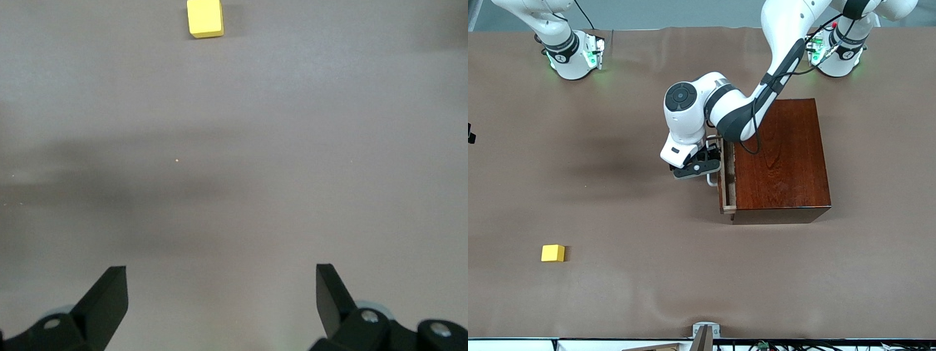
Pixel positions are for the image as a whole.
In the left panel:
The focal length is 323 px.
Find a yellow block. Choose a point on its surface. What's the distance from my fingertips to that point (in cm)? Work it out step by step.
Where the fingertips would meet: at (221, 270), depth: about 16.4 cm
Yellow block: at (205, 16), depth: about 48.7 cm
Ahead = object depth - fingertip depth = 48.7 - 16.4 = 32.3 cm
Right of the fingertips: about -4.6 cm
Down from the fingertips: about -26.8 cm
Straight-line distance = sqrt(ahead^2 + right^2 + down^2) = sqrt(32.3^2 + (-4.6)^2 + (-26.8)^2) = 42.2 cm
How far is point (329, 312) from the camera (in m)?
0.13
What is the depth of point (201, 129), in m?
0.57
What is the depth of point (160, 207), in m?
0.60
